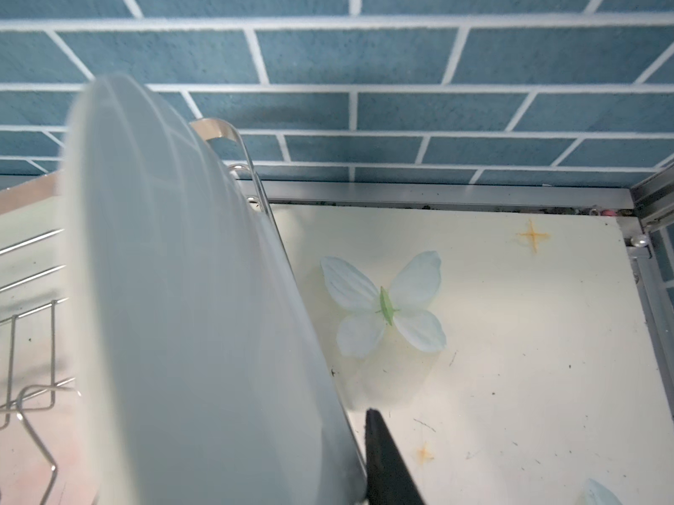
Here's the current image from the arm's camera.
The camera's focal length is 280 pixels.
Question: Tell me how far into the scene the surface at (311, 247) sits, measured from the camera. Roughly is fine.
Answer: 10 in.

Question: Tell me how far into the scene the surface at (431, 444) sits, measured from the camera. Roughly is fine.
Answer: 8 in.

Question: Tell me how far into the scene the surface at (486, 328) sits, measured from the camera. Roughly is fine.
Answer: 9 in.

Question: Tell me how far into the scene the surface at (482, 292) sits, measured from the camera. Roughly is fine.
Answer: 10 in.

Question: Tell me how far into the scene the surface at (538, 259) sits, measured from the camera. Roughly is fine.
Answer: 10 in.

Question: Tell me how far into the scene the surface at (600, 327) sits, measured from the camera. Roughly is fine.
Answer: 9 in.

